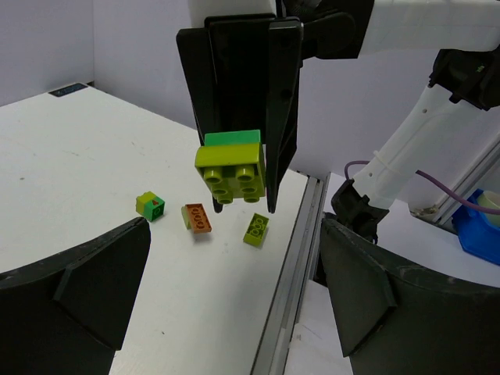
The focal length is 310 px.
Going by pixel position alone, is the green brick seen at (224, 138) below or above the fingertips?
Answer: above
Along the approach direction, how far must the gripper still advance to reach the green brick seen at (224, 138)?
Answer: 48 millimeters
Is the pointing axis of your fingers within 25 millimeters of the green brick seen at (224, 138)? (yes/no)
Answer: yes
